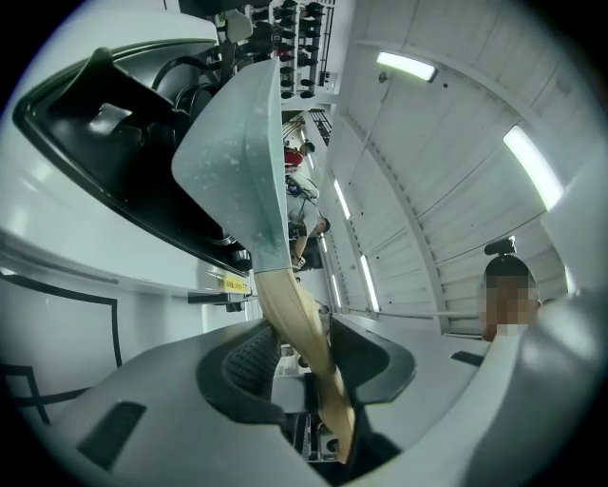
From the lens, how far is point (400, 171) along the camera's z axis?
1997 millimetres

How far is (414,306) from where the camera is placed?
211.2cm

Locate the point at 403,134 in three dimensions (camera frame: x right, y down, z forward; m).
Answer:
(1.561, -1.724, 1.662)

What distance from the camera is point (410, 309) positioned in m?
2.216

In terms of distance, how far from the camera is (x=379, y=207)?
2.714m

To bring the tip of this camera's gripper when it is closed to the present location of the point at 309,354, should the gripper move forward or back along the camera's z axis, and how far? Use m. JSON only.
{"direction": "back", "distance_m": 0.027}

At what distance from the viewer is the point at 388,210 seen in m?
2.475

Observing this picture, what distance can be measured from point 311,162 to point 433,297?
4.545 m

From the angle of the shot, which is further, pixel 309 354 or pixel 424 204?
pixel 424 204

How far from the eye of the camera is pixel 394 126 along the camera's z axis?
68.50 inches

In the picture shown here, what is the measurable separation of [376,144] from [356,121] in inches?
34.48

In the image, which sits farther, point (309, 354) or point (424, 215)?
point (424, 215)

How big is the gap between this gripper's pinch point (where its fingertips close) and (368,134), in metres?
3.507

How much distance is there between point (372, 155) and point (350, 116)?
1.348m

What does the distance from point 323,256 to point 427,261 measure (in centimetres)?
297.3

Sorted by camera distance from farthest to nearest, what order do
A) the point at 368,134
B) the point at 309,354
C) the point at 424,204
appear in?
1. the point at 368,134
2. the point at 424,204
3. the point at 309,354

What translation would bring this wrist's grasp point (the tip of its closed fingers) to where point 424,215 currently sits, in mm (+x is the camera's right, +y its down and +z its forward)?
(1779, -479, 1640)

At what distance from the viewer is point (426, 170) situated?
1524 mm

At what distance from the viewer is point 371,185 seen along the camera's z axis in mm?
2757

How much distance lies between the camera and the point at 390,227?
2.507 m

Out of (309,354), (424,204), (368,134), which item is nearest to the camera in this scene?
(309,354)

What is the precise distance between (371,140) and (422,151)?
126.1 centimetres

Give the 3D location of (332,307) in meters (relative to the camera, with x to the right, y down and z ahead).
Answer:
(0.901, 2.057, 4.355)

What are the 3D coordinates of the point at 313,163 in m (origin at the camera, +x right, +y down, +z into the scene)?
(0.282, -2.547, 4.159)

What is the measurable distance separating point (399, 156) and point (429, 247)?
60.93 inches
